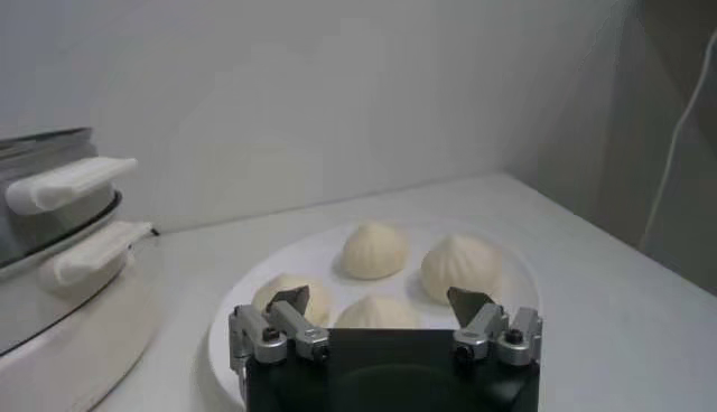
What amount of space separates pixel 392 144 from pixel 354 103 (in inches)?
4.03

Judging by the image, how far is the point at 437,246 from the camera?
379 mm

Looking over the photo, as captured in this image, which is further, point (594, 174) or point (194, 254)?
point (594, 174)

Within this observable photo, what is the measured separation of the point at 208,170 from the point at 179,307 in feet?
0.985

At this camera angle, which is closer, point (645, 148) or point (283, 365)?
point (283, 365)

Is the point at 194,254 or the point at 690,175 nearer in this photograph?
the point at 194,254

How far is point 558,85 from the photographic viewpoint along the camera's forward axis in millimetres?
671

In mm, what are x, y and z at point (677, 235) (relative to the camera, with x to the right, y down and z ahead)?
(698, 56, 817)

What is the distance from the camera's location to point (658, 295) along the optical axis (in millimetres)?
336

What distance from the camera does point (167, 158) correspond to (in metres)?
0.647

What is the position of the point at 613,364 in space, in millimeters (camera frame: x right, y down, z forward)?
(182, 112, 268)

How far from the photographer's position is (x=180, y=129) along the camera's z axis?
629 millimetres

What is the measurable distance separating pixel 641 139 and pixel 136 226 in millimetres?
879

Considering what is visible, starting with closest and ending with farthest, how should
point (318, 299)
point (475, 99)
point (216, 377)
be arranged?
point (216, 377) → point (318, 299) → point (475, 99)

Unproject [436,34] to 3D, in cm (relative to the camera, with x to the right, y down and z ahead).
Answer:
(12.2, -29.1, 61.0)

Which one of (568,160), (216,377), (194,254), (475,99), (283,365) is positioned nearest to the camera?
(283,365)

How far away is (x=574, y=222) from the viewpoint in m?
0.484

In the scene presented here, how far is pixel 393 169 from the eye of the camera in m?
0.701

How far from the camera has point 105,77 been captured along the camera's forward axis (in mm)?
585

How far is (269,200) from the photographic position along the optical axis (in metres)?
0.699

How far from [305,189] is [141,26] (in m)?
0.360

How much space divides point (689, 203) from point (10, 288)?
107.6cm

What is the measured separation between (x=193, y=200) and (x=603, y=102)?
790 millimetres
